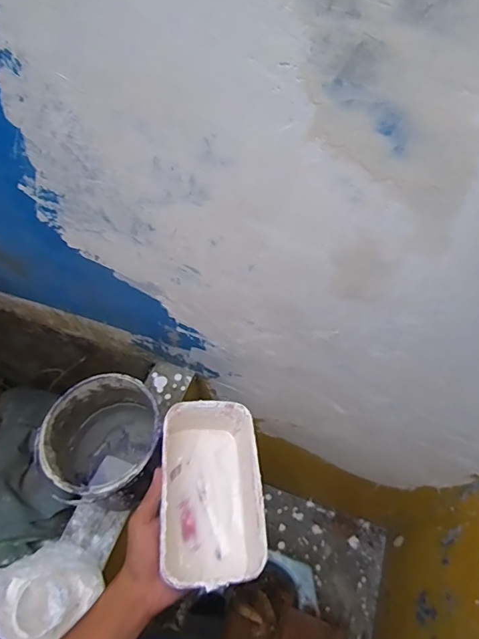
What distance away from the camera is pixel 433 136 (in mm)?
335

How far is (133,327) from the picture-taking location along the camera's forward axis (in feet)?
2.921

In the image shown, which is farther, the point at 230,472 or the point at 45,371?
the point at 45,371

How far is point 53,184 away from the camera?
59.6cm

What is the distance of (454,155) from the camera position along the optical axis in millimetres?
341

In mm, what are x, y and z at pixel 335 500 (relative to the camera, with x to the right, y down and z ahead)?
(326, 598, 1479)

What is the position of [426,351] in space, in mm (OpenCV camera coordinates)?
(258, 43, 577)

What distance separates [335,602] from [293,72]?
1.542 metres

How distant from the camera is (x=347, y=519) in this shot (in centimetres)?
149.0

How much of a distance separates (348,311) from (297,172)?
231 millimetres

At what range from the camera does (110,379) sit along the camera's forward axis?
0.782m

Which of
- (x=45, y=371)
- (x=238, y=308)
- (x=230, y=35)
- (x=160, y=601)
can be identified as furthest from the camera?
(x=45, y=371)

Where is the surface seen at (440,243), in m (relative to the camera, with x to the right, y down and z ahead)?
(0.209, -0.079, 0.422)

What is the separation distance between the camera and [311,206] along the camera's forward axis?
0.442 m

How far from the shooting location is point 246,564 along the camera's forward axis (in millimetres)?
518

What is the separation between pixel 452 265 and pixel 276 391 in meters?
0.516

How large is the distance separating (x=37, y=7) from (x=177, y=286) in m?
0.408

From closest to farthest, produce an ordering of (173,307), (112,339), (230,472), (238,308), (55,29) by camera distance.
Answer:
1. (55,29)
2. (230,472)
3. (238,308)
4. (173,307)
5. (112,339)

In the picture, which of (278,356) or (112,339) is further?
(112,339)

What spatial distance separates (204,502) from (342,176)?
1.375 feet

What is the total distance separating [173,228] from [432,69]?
0.372 m

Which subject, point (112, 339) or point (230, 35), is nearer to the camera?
point (230, 35)

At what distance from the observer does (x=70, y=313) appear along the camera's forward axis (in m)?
0.948
